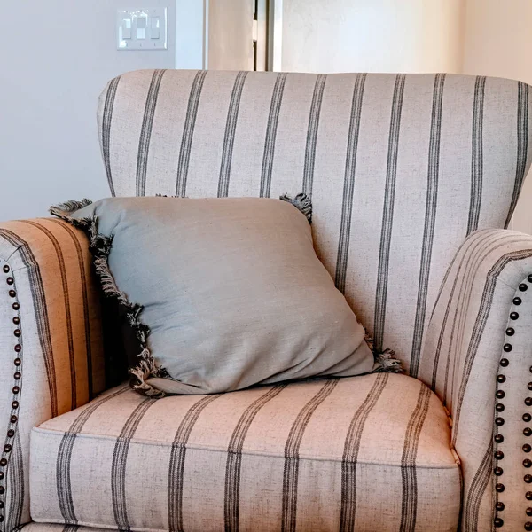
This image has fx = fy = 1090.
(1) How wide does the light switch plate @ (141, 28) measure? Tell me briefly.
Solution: That'd be about 14 cm.
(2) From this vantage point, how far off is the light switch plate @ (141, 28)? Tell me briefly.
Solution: It's about 303 cm away.
